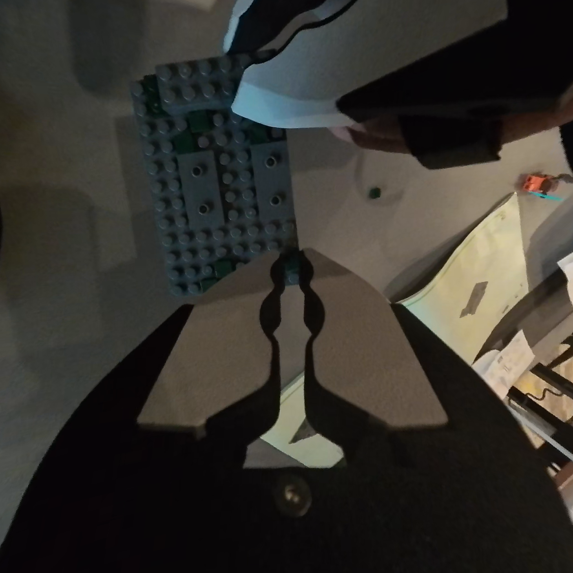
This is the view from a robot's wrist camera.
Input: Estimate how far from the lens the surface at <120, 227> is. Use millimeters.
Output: 209 millimeters
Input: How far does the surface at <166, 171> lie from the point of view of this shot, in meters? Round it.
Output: 0.14 meters
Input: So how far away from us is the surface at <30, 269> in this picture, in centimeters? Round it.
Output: 20 centimeters
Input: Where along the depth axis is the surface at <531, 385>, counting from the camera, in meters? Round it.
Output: 2.40 meters
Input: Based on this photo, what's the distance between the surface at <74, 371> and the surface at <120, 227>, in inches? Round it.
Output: 5 inches
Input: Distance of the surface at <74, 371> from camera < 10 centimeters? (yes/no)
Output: no
